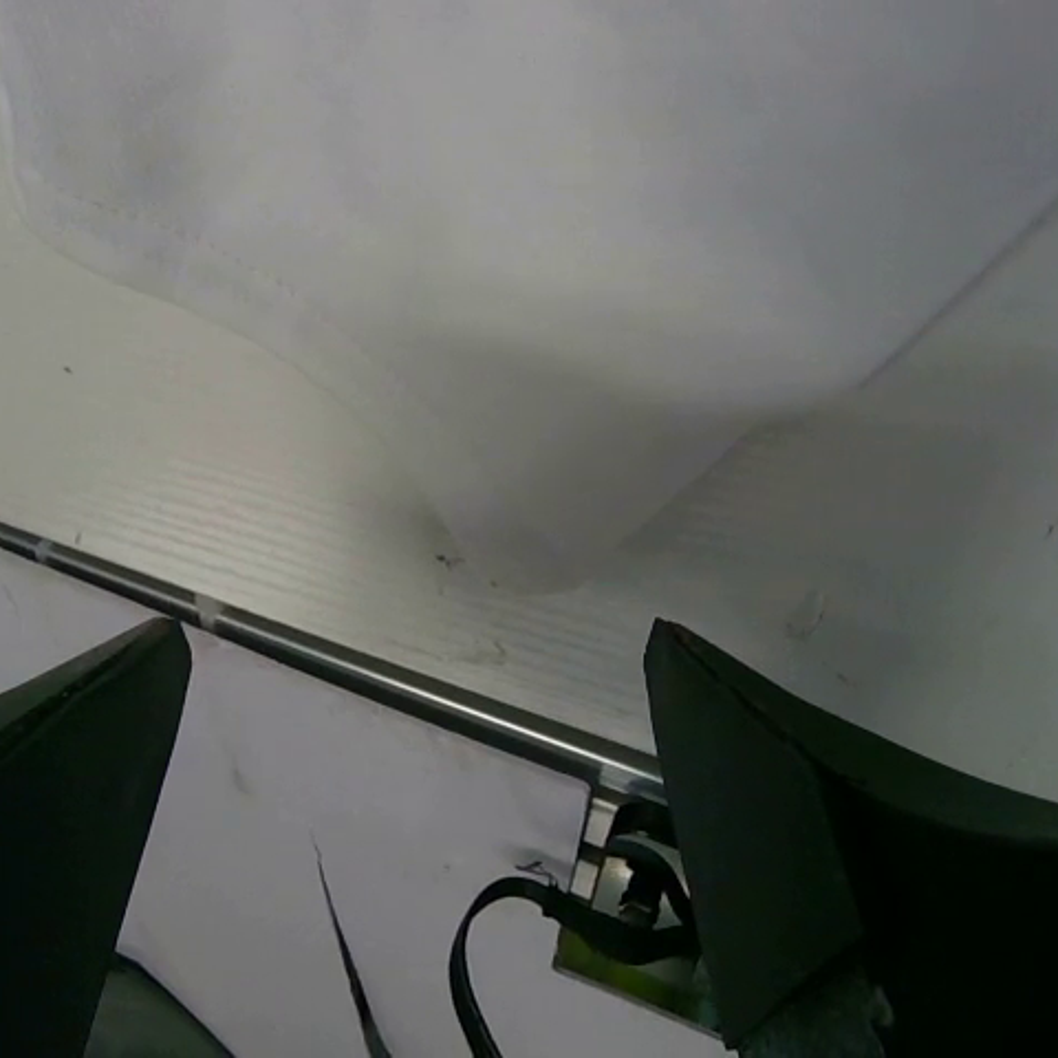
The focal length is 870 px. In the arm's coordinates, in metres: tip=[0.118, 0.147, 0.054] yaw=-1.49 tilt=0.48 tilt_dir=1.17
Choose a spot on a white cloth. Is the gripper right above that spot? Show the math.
White cloth: pixel (571, 241)
Spot straight below the gripper: (513, 500)
Gap right in the picture ≈ 0.008 m
Gap up in the picture ≈ 0.056 m
Picture right, in the arm's axes = (cos(yaw), sin(yaw)) = (cos(-1.49), sin(-1.49)) = (0.081, -0.997)
Picture up, in the arm's axes = (-sin(yaw), cos(yaw)) = (0.997, 0.081)
Move = gap right × picture right + gap up × picture up = 0.008 × (0.081, -0.997) + 0.056 × (0.997, 0.081) = (0.056, -0.003) m
Target = tip + move = (0.118, 0.147) + (0.056, -0.003) = (0.174, 0.144) m
Distance to move = √(0.056² + (-0.003)²) = 0.056 m
Lined up (within 0.02 m)? 0.056 ≥ 0.02, so no
